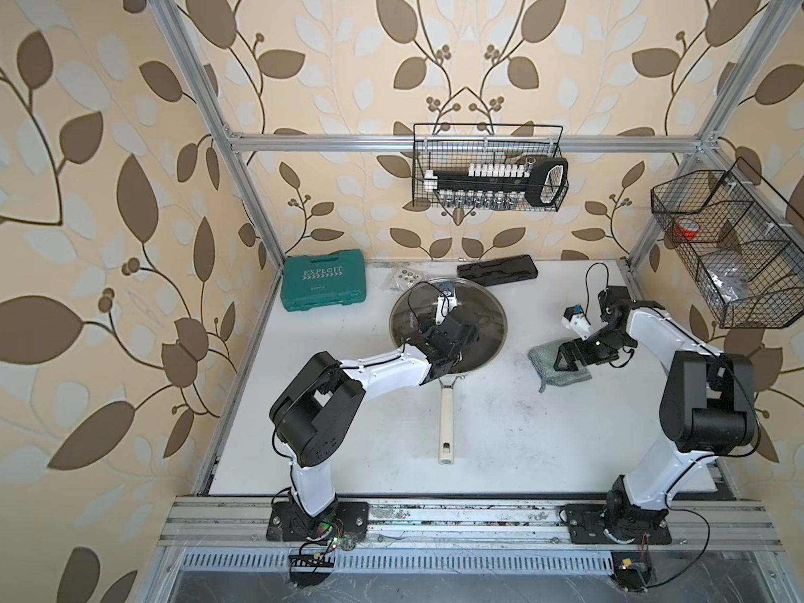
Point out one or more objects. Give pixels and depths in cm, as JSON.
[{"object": "black socket holder tool", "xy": [539, 182], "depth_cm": 85.1}, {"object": "green tool case", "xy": [338, 276], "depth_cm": 112.5}, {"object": "clear plastic bag", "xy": [731, 283], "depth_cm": 73.7}, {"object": "aluminium front rail", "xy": [194, 522], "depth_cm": 76.5}]
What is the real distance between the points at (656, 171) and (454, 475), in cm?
95.0
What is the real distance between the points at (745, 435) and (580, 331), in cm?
39.7
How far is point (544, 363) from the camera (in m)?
0.965
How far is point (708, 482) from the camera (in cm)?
80.6
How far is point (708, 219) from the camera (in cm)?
88.4
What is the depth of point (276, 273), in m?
1.254
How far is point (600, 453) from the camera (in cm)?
86.0
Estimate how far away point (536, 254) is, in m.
1.244
